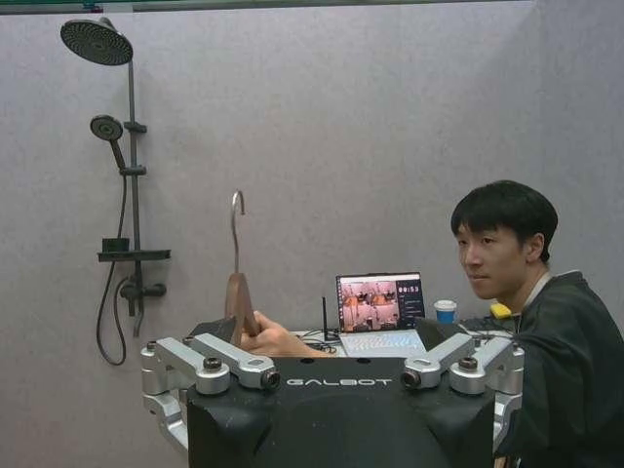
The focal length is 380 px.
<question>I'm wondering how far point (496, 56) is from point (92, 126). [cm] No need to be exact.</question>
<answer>Roughly 174 cm.</answer>
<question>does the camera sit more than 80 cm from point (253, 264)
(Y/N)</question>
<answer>Y.</answer>
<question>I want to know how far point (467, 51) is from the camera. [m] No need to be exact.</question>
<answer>Roughly 1.69 m.</answer>
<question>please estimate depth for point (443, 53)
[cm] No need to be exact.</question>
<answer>Roughly 169 cm.</answer>
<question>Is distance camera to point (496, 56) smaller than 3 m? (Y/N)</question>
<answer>Y.</answer>
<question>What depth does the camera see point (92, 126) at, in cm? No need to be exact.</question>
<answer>Roughly 148 cm.</answer>
